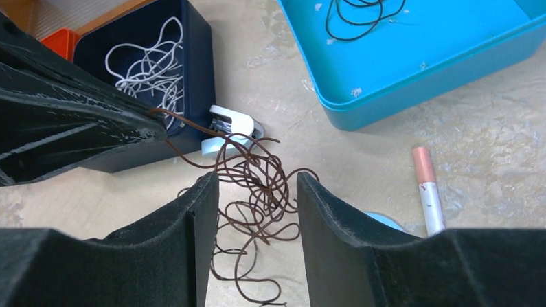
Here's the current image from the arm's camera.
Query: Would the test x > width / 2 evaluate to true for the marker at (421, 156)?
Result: yes
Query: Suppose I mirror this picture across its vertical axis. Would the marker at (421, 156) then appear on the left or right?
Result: left
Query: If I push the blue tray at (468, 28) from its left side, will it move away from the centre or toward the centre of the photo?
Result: away from the centre
